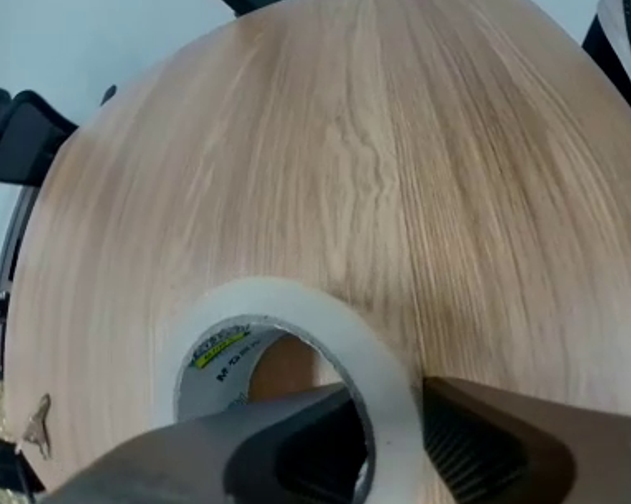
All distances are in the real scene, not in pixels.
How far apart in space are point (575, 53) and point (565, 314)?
264 millimetres

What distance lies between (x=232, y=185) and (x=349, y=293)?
0.120 metres

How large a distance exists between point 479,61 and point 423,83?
0.201 feet

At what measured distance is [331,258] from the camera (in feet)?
0.435

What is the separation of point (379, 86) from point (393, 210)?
0.384 ft

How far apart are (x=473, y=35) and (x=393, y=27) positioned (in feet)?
0.282

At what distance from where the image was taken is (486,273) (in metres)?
0.099

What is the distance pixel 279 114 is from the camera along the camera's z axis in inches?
7.77

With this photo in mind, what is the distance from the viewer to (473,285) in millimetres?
100

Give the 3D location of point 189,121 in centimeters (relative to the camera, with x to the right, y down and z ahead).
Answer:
(-14.2, -13.7, 25.3)

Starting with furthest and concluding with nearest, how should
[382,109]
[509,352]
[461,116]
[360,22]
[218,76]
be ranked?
[218,76] → [360,22] → [382,109] → [461,116] → [509,352]

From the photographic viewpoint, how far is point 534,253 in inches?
3.59

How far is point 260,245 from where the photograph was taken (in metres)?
0.153

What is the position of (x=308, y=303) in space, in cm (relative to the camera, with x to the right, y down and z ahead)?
(-0.3, 1.9, 9.2)

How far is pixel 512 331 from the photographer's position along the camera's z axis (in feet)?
0.280

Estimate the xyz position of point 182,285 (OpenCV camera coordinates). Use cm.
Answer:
(-9.0, 2.2, 16.7)

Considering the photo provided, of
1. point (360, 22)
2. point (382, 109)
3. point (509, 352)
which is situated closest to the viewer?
point (509, 352)

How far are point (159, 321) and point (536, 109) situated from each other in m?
0.300

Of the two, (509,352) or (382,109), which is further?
(382,109)

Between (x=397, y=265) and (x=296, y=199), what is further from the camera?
(x=296, y=199)

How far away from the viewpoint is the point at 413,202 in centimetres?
12.6

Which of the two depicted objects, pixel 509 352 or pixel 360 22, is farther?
pixel 360 22

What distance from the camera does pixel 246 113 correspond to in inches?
8.50
